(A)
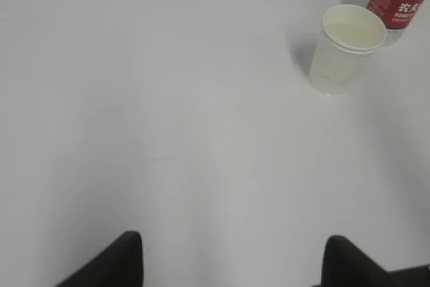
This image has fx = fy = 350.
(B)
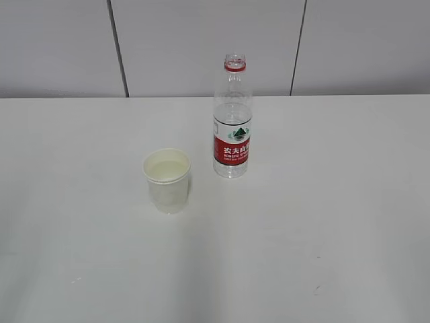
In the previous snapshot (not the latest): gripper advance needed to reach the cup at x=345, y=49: 290 mm
